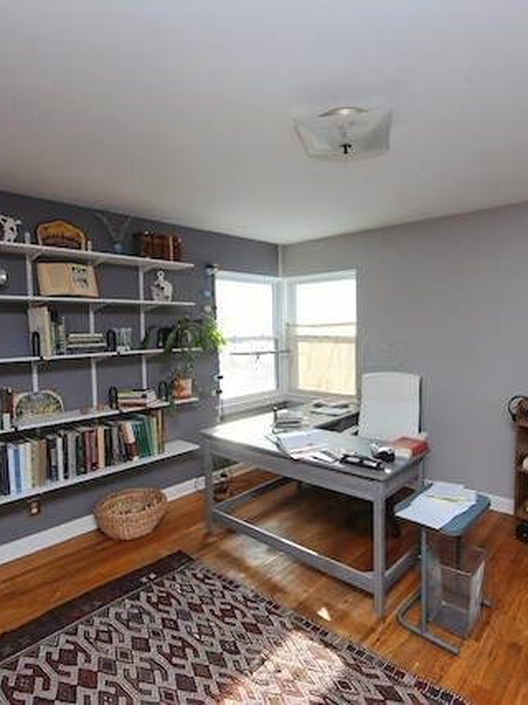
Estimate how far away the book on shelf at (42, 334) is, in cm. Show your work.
Edges: (37, 305), (44, 358)
Physical size ≈ 34.2 cm
Size in pixels = √((44 - 37)² + (358 - 305)²) = 53 px
Focal length ≈ 420 px
Depth = focal length × physical size / size in pixels = 420 × 34.2 / 53 = 271.0 cm
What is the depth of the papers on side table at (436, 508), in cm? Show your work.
Edges: (395, 513), (477, 497)
Physical size ≈ 40.6 cm
Size in pixels = √((477 - 395)² + (513 - 497)²) = 84 px
Depth = focal length × physical size / size in pixels = 420 × 40.6 / 84 = 203.0 cm
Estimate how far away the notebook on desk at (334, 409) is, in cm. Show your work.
Edges: (311, 407), (351, 408)
Physical size ≈ 37.2 cm
Size in pixels = √((351 - 311)² + (408 - 407)²) = 40 px
Depth = focal length × physical size / size in pixels = 420 × 37.2 / 40 = 390.6 cm
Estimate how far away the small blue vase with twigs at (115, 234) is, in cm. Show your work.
Edges: (113, 213), (113, 252)
Physical size ≈ 29.7 cm
Size in pixels = 252 - 213 = 39 px
Depth = focal length × physical size / size in pixels = 420 × 29.7 / 39 = 319.8 cm
